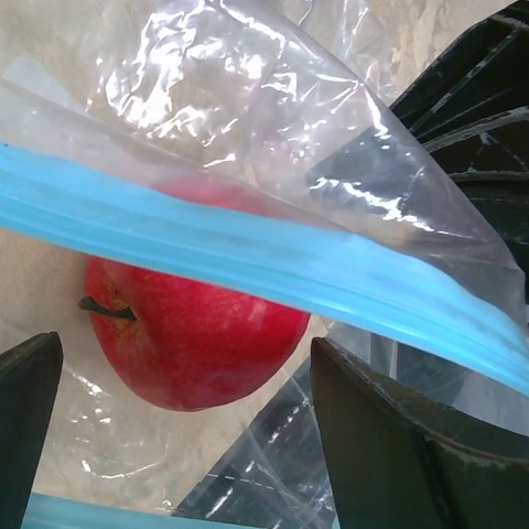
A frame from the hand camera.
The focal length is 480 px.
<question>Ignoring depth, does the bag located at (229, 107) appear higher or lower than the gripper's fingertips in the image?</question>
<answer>Higher.</answer>
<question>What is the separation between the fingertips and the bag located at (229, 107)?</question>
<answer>10.7 cm.</answer>
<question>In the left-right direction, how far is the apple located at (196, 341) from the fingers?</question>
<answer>Right 0.4 cm.</answer>
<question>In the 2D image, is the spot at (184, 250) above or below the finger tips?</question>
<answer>Above.</answer>
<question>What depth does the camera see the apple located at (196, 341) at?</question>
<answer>12.8 cm.</answer>
